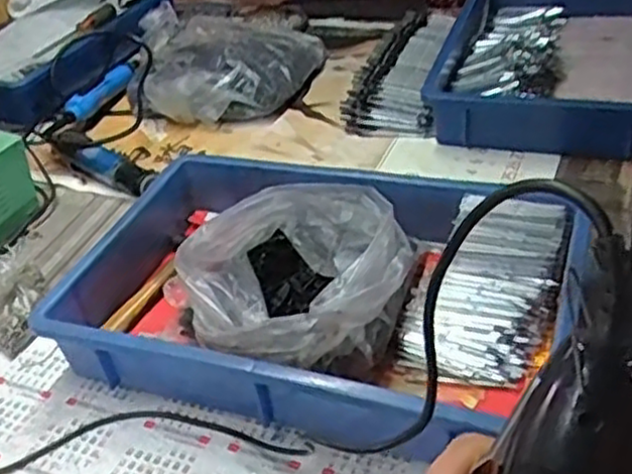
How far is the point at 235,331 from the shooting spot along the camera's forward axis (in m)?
0.60

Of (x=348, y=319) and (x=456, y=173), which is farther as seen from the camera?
(x=456, y=173)

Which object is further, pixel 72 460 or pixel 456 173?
pixel 456 173

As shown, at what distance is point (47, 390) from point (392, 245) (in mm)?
336

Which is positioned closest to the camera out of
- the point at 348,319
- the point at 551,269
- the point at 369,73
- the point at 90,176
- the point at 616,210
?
the point at 348,319

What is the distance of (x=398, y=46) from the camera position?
1.07 meters

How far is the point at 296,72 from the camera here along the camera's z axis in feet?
3.47

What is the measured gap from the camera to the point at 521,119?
89.1 cm

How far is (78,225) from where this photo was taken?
2.827 ft

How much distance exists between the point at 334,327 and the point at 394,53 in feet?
1.84

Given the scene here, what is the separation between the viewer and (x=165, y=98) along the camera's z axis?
3.280 feet

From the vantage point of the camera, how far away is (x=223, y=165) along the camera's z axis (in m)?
0.82

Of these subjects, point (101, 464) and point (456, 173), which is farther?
point (456, 173)

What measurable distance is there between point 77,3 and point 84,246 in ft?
1.66

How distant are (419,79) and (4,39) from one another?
1.958 ft

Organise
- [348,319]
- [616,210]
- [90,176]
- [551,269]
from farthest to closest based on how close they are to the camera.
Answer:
[90,176] → [616,210] → [551,269] → [348,319]

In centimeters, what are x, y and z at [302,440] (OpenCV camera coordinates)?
(-1.1, 16.2, 60.5)

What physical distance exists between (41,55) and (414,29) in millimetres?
543

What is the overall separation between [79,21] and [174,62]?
0.613 ft

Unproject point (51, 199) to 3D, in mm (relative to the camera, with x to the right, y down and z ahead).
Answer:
(-325, -47, 917)

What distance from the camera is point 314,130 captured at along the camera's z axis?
0.99 meters

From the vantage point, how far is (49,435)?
2.078 feet

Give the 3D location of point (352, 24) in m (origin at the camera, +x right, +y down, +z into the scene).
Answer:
(0.059, -0.348, 1.250)
